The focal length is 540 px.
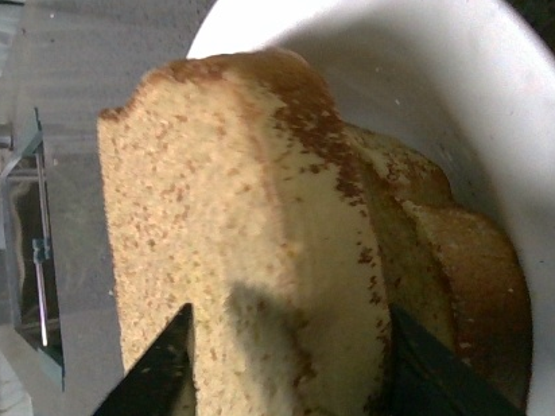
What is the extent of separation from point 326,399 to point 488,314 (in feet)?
0.113

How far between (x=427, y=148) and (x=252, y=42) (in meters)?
0.068

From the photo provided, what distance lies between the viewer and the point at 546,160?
0.306 feet

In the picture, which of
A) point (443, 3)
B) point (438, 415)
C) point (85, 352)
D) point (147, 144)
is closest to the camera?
point (438, 415)

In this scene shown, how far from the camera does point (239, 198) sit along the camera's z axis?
9.6 cm

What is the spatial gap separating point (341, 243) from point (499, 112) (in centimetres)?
3.9

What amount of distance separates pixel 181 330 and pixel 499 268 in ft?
0.196

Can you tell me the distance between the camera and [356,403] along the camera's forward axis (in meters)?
0.088

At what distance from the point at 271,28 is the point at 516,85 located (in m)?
0.083

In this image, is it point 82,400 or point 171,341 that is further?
point 82,400

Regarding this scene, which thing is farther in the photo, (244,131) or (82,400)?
(82,400)

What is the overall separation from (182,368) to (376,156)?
2.59 inches

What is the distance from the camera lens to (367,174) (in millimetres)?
117

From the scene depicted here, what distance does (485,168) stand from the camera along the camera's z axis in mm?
109

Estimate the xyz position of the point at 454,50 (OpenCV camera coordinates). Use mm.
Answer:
(34, -30, 104)

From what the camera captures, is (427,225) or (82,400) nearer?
(427,225)

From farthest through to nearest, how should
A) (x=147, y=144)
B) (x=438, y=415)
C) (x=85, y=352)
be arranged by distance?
(x=85, y=352) > (x=147, y=144) > (x=438, y=415)

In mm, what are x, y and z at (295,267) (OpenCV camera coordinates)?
(3, 9, 85)

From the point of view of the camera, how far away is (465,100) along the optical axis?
0.106 m

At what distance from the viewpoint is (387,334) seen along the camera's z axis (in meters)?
0.092

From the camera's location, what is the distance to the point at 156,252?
0.142m

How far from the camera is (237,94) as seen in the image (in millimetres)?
97

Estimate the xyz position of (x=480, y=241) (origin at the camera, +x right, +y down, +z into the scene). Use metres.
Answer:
(0.039, 0.006, 0.107)
